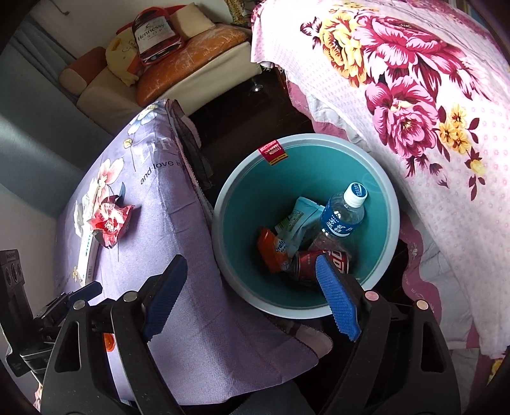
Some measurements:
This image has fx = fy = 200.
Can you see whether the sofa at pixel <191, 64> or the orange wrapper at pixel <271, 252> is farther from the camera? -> sofa
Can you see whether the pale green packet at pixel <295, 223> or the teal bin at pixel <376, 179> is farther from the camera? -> pale green packet
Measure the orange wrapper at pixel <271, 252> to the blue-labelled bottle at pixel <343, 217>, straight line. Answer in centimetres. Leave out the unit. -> 13.0
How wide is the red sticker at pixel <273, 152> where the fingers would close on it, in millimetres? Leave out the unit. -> 32
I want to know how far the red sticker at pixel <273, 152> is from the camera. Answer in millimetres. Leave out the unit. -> 277
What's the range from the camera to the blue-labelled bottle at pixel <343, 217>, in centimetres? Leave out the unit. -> 26.7
